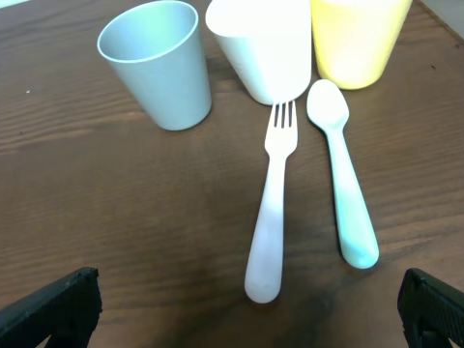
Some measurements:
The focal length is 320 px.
1. If this photo were flipped left to right, which half would the yellow cup appear in, right or left?
A. right
B. left
B
2. If the left side of the image is trimmed away right up to the gripper, is the yellow cup removed?
A. no
B. yes
A
